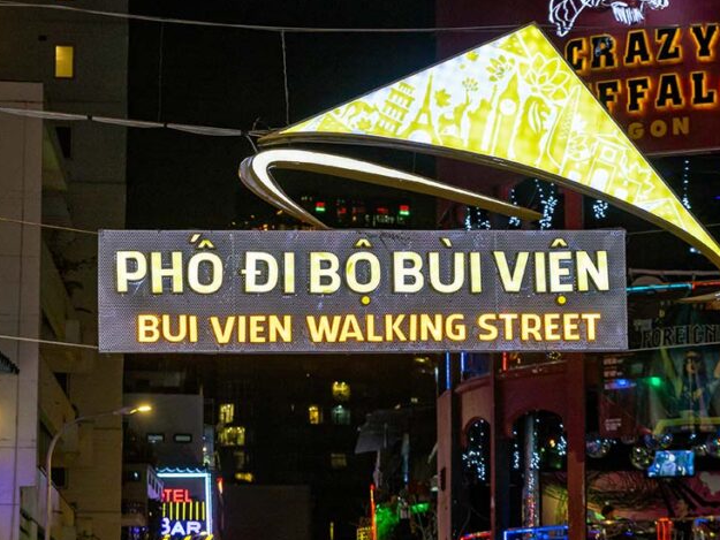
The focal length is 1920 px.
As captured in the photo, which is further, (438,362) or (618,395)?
(438,362)

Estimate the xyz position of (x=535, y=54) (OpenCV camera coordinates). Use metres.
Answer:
(1.95, -2.40, 21.53)

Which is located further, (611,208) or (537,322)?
(611,208)

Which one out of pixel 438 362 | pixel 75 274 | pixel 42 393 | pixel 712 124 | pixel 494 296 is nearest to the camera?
pixel 494 296

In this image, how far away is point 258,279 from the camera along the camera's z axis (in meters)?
19.8

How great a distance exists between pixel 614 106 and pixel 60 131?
1603 inches

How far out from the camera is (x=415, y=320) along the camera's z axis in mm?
19689

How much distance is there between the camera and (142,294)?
64.9ft

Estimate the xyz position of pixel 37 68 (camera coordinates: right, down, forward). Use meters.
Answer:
(-11.55, -7.22, 68.92)

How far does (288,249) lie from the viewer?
19.9 meters

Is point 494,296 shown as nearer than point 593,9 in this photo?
Yes

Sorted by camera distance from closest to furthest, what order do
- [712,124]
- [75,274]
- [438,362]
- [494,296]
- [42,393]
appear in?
[494,296], [712,124], [438,362], [42,393], [75,274]

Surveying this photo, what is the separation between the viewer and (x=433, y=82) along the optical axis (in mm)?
20878

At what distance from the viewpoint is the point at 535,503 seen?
3636 cm

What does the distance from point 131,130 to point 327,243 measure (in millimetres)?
59761

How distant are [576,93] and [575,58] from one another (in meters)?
13.6

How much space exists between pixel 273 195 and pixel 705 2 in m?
15.2

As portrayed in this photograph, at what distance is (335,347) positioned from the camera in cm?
1955

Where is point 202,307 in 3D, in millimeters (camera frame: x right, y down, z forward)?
(-1624, 391, 19795)

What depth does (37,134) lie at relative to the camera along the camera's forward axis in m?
53.3

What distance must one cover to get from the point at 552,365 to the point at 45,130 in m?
23.7

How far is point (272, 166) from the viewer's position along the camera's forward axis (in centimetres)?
2099

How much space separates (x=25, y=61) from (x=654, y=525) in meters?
41.0
